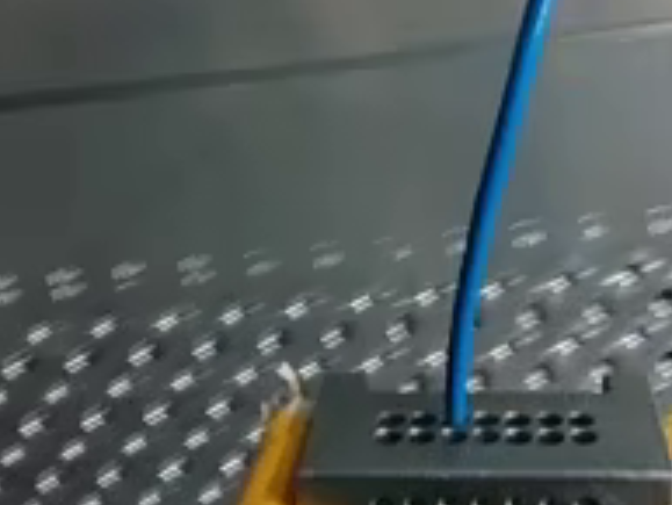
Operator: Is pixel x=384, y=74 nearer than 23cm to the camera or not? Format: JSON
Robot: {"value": false}
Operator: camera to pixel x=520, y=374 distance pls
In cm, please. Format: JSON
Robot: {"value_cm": 31.6}
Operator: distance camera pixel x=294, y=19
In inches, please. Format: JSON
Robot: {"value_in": 11.6}
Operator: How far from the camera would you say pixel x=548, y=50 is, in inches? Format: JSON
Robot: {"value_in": 11.3}
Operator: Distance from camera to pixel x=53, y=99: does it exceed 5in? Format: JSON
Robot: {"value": true}
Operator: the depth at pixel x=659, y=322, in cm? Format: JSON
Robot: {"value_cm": 30.4}
